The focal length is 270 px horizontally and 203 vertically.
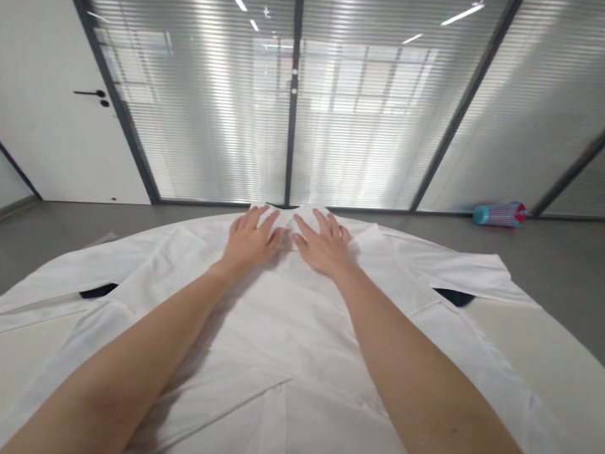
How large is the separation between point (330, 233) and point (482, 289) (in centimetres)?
27.5

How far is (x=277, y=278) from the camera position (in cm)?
42.2

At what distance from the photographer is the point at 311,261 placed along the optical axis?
42.9 centimetres

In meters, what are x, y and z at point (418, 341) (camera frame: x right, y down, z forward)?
(0.127, 0.164, 0.281)

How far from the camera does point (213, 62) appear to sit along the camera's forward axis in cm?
307.8

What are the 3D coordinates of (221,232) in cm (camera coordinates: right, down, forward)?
(-16.8, 1.7, 54.5)

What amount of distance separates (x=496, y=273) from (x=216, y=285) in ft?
1.560

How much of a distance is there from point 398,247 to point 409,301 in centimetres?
15.2

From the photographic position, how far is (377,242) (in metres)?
0.516

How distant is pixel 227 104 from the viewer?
345.1 cm

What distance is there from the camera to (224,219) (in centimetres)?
59.9

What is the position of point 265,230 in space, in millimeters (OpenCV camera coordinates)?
(-62, 8, 446)

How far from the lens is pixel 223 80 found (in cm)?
329.9

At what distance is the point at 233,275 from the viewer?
1.219 ft

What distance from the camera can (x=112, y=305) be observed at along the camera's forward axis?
33.9 centimetres
